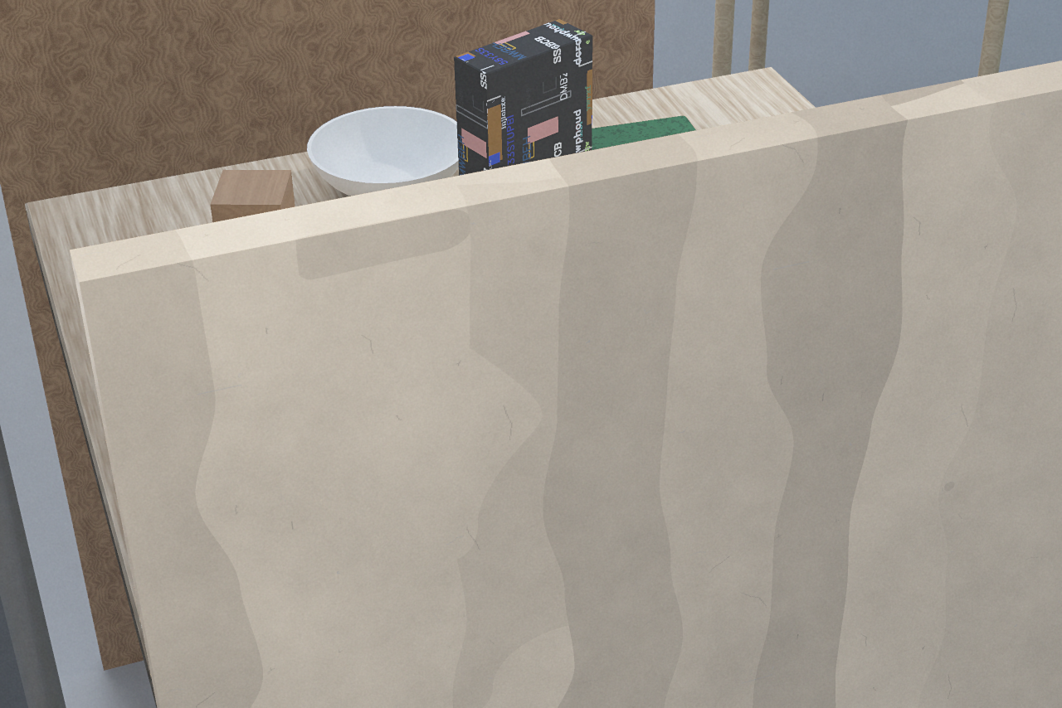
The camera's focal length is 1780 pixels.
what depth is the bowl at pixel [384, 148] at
Approximately 1.40 m.
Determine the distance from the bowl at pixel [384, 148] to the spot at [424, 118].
Approximately 0.04 m.
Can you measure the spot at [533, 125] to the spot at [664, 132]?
Approximately 0.21 m.
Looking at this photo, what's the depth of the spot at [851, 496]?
Approximately 0.71 m.
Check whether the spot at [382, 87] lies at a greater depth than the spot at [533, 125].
Yes.
